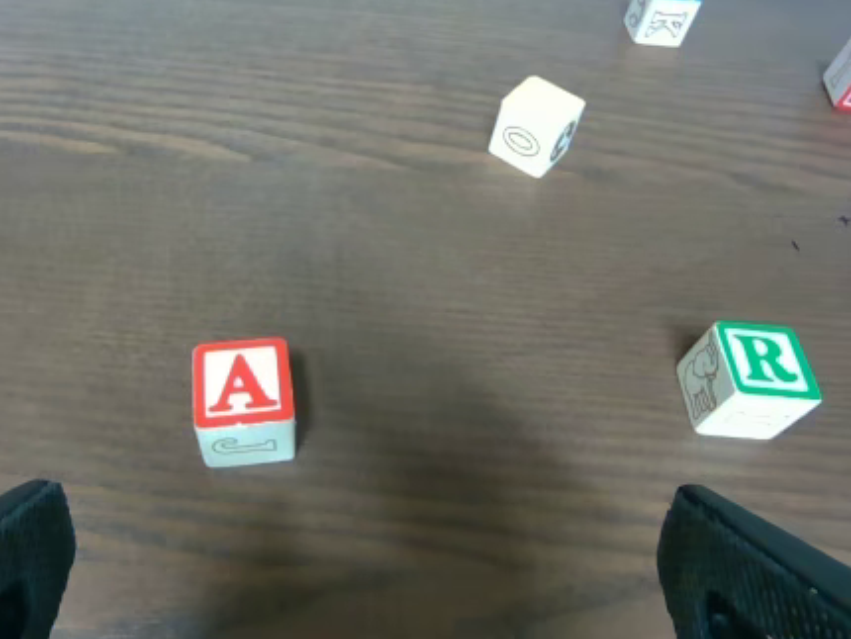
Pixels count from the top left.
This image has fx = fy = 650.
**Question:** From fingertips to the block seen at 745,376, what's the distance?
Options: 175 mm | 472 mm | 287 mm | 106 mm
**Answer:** 175 mm

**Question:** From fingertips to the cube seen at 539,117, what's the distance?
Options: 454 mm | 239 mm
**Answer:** 239 mm

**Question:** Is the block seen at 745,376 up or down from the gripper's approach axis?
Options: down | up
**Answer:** down

